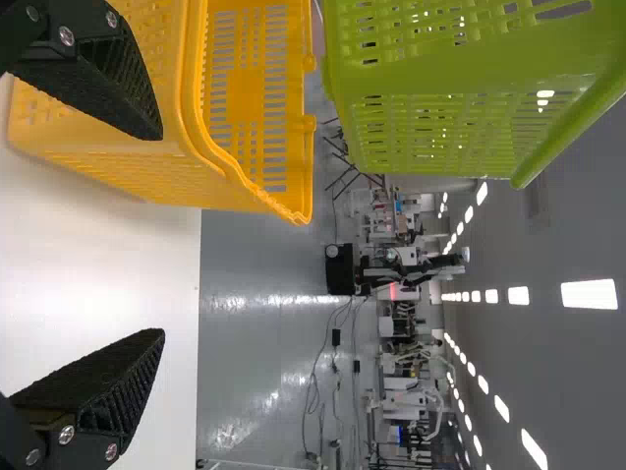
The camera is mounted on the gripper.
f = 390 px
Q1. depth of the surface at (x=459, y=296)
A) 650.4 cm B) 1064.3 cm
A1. A) 650.4 cm

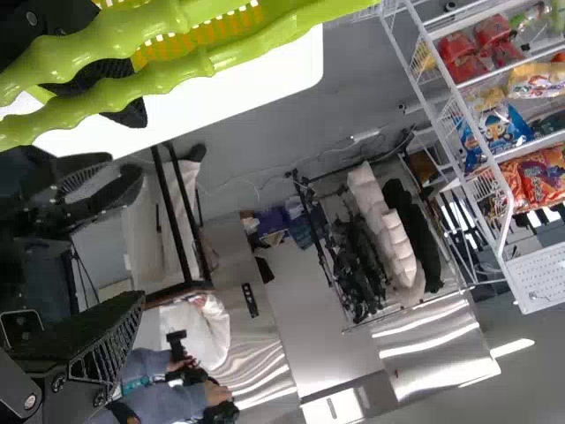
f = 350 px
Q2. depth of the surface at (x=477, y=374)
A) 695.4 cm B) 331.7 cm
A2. B) 331.7 cm

